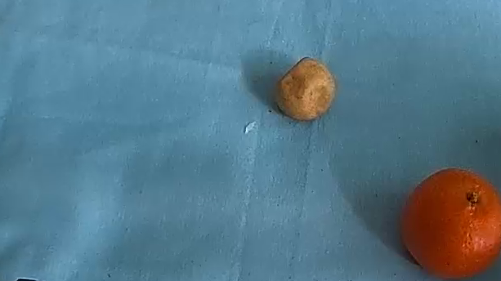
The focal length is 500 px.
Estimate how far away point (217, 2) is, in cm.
24.0
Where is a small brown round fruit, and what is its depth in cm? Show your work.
Position in the image: (306, 90)
Edge pixels: (284, 113), (328, 70)
Span in the image = sqrt((328 - 284)^2 + (113 - 70)^2) = 62 px
Real span ≈ 2.5 cm
Distance from the camera = focal length * real span / span in the image = 500 * 2.5 / 62 = 20.2 cm
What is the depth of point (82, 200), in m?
0.184
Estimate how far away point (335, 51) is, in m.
0.227
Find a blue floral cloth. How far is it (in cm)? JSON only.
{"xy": [6, 79], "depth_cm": 21.2}
